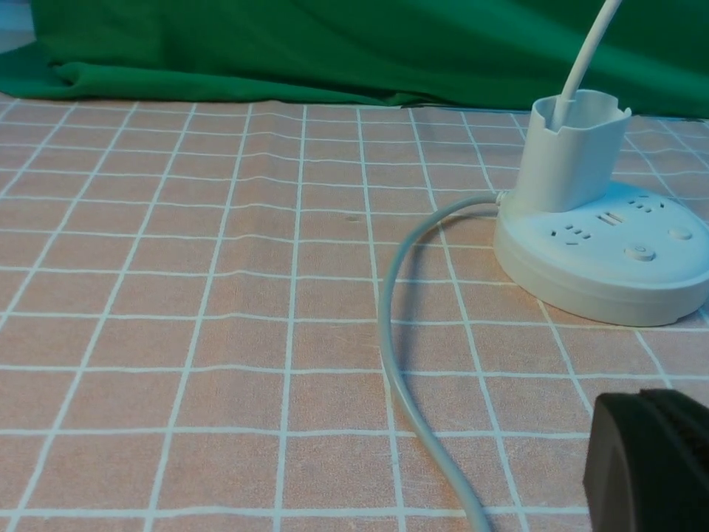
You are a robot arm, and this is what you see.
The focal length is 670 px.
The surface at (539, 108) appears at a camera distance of 39.9 centimetres.
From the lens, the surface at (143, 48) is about 59.4 centimetres away.
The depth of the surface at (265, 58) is 60.8 centimetres.
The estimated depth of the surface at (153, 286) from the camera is 37.5 centimetres.
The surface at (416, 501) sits 26.7 centimetres from the camera.
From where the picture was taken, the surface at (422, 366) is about 33.2 centimetres away.
